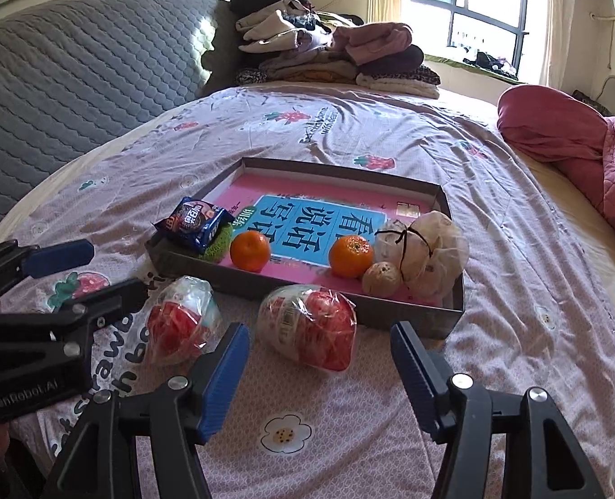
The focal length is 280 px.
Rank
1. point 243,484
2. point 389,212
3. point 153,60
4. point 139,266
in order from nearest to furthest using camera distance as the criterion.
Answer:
1. point 243,484
2. point 139,266
3. point 389,212
4. point 153,60

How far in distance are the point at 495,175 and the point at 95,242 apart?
693 millimetres

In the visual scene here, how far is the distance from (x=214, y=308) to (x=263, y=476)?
0.12m

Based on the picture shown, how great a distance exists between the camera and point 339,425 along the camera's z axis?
0.518 ft

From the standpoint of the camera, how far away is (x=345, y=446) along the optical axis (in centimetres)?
14.6

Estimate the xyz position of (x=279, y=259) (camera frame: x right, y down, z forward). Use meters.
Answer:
(-0.028, 0.010, 0.276)

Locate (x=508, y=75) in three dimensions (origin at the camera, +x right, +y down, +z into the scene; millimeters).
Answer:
(2012, -1815, 1846)

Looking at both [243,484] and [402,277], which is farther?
[402,277]

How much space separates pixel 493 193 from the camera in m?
0.39

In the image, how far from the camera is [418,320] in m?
0.20

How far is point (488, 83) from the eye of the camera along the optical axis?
1.95 meters

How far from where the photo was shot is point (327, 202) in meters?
0.36

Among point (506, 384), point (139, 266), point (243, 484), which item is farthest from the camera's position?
point (139, 266)

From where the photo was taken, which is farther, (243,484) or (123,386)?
(123,386)

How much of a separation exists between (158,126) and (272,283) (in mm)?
699

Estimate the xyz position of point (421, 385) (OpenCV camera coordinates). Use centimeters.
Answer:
(3.6, 4.3, 7.6)

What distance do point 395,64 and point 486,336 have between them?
1.20m

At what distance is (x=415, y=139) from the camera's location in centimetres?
54.3

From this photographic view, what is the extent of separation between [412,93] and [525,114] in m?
0.57

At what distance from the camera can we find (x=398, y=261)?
230 mm

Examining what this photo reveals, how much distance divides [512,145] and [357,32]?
0.83m

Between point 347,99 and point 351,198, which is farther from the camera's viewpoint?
point 347,99

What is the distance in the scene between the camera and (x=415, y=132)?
1.873 feet
